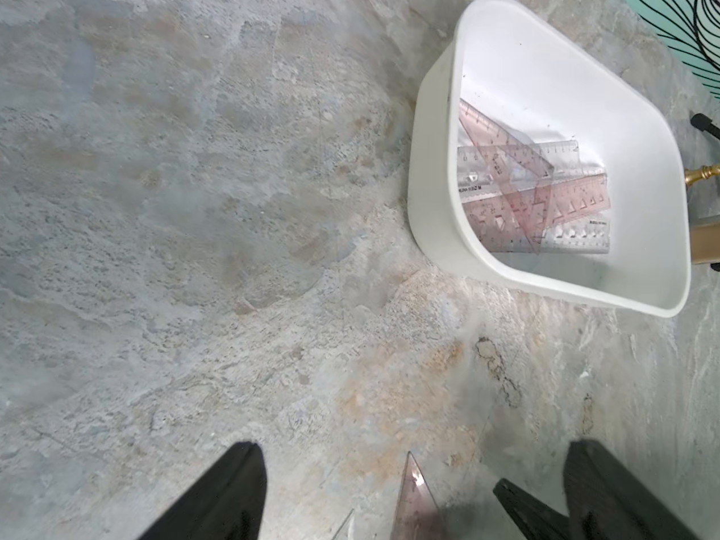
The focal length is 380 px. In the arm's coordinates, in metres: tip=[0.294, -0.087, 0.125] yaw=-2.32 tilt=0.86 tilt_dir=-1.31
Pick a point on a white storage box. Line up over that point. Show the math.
White storage box: pixel (519, 71)
Spot straight below the gripper: (292, 399)
Offset right in the picture: about 0.140 m
Offset up in the picture: about 0.207 m
Picture right, in the arm's axes = (cos(yaw), sin(yaw)) = (cos(-2.32), sin(-2.32)) = (-0.681, -0.732)
Picture up, in the arm's axes = (-sin(yaw), cos(yaw)) = (0.732, -0.681)
Move = offset right * picture right + offset up * picture up = 0.140 * (-0.681, -0.732) + 0.207 * (0.732, -0.681) = (0.056, -0.243) m
Target = tip + move = (0.294, -0.087) + (0.056, -0.243) = (0.350, -0.330) m
Distance to move = sqrt(0.056^2 + (-0.243)^2) = 0.249 m
Lined up to begin with (within 0.02 m)? 0.249 >= 0.02, so no
